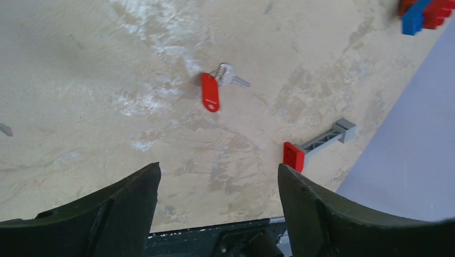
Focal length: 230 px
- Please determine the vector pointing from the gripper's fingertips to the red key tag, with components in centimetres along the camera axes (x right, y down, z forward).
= [-1.3, -6.0, 9.4]
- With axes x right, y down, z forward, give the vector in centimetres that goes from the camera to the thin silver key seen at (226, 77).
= [-0.5, -6.2, 27.0]
